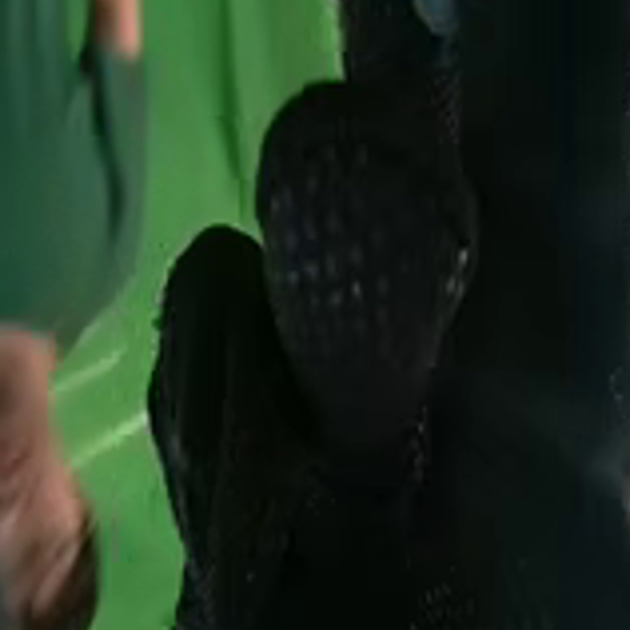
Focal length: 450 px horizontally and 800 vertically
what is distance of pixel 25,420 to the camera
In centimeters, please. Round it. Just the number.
62

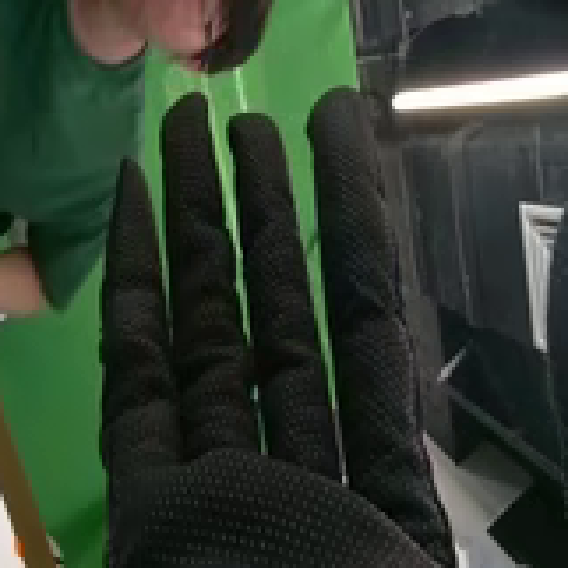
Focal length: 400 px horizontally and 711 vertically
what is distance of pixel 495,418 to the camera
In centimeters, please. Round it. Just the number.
286

